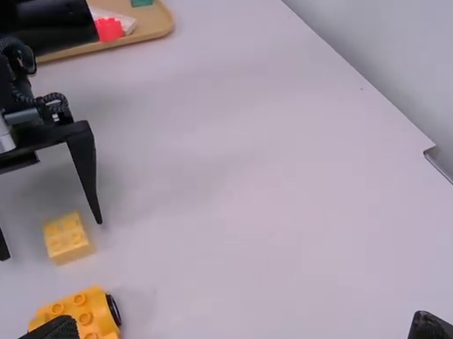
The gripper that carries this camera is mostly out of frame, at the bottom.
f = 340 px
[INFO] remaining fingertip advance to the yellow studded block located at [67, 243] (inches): 6.9
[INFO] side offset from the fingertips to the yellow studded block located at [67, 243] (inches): left by 5.8
